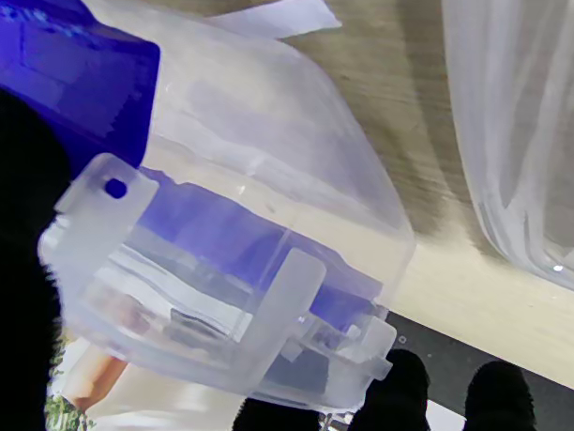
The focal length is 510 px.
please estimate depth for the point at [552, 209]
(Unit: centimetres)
12.8 cm

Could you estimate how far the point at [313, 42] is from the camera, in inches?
4.7 in

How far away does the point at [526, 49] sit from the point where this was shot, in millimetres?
84 mm

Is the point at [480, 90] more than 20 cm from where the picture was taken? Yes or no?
No

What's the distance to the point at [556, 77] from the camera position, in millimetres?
86 mm

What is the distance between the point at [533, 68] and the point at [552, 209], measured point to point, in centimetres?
5.4 cm

